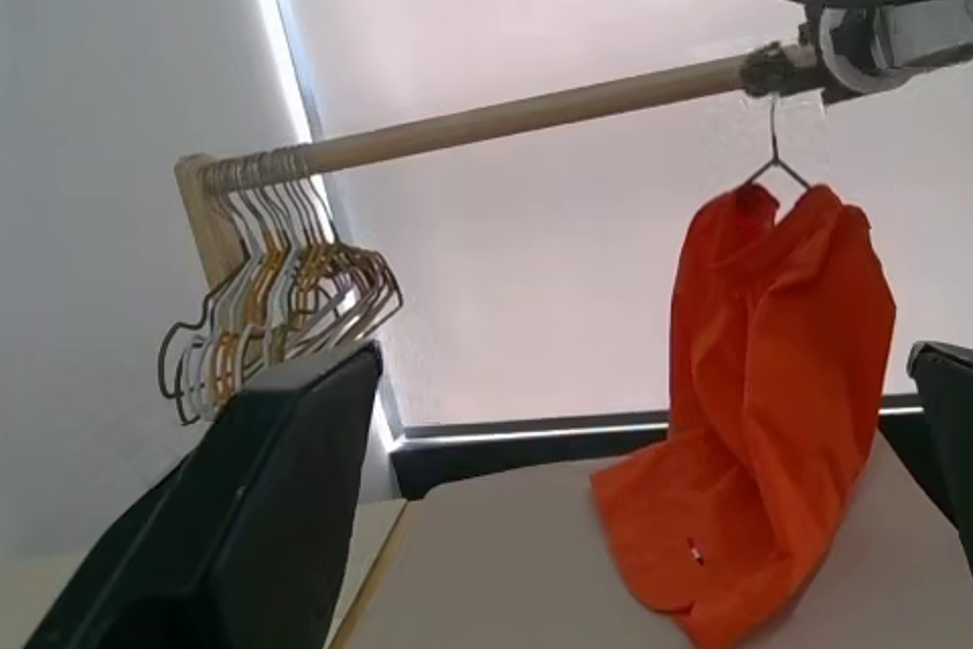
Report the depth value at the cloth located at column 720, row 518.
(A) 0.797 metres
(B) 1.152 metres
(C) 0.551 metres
(C) 0.551 metres
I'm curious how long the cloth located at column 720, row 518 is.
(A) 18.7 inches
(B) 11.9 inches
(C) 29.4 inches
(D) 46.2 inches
(B) 11.9 inches
